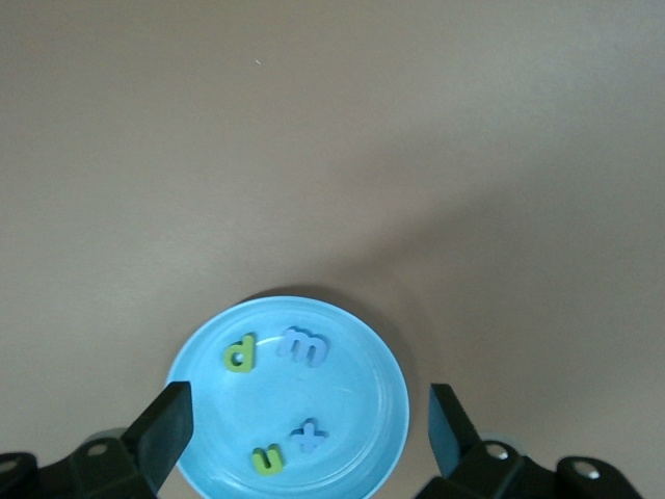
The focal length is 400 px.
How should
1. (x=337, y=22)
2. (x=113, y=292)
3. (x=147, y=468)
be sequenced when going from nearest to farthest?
(x=147, y=468) → (x=337, y=22) → (x=113, y=292)

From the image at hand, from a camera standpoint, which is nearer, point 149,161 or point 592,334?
point 149,161

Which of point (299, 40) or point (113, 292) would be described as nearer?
point (299, 40)

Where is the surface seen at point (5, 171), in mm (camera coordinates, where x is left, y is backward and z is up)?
(269, -325, 67)

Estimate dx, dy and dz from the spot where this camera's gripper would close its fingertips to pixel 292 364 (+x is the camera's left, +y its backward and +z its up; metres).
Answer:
(0.027, -0.179, -0.032)

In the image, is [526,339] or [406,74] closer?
[406,74]

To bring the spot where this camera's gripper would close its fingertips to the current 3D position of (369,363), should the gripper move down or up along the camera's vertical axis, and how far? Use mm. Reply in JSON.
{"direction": "down", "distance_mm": 30}

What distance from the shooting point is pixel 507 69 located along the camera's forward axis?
12.67 inches

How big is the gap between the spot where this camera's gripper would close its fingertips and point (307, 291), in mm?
181

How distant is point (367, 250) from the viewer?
338 millimetres

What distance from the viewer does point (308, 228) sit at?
0.335 m

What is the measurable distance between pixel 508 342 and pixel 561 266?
79mm

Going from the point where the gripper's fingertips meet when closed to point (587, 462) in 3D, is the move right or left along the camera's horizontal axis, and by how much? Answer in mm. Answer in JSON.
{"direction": "right", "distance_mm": 72}

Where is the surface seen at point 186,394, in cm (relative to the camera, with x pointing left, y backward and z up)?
(5.4, -14.6, -5.1)

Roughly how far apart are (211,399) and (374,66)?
1.011ft

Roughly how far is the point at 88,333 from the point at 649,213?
48.9 centimetres

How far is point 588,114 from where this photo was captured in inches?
12.88

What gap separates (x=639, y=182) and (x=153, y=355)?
43.8 centimetres

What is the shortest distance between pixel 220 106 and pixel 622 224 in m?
0.349

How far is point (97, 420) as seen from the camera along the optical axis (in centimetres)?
35.2

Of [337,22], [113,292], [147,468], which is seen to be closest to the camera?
[147,468]

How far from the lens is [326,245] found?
337mm

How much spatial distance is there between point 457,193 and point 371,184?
7.2 cm

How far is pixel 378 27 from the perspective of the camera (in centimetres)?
31.7

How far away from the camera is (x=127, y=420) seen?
0.353m

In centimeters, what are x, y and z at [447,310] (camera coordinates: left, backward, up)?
(-9.6, -34.5, -4.8)

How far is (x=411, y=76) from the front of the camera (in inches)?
12.66
